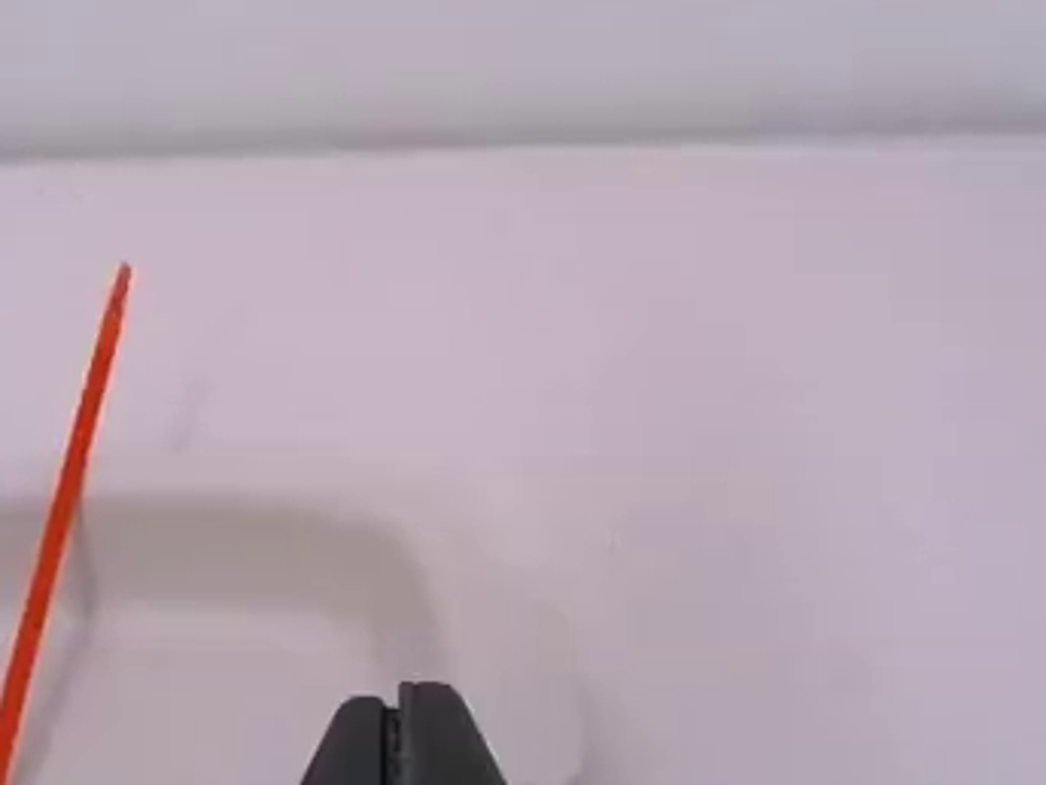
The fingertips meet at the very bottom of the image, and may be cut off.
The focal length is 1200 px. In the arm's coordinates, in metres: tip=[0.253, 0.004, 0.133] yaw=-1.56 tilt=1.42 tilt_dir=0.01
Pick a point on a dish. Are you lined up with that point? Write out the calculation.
Dish: pixel (518, 649)
Where the gripper would land, going straight down: below the image
Error right in the image ≈ 0.025 m
Error up in the image ≈ 0.131 m
Image right, in the arm's axes = (cos(yaw), sin(yaw)) = (cos(-1.56), sin(-1.56)) = (0.011, -1.000)
Image up, in the arm's axes = (-sin(yaw), cos(yaw)) = (1.000, 0.011)
Move = error right × image right + error up × image up = 0.025 × (0.011, -1.000) + 0.131 × (1.000, 0.011) = (0.131, -0.024) m
Target = tip + move = (0.253, 0.004) + (0.131, -0.024) = (0.384, -0.020) m
Length of the move = √(0.131² + (-0.024)²) = 0.133 m
Lined up (within 0.02 m)? 0.133 ≥ 0.02, so no
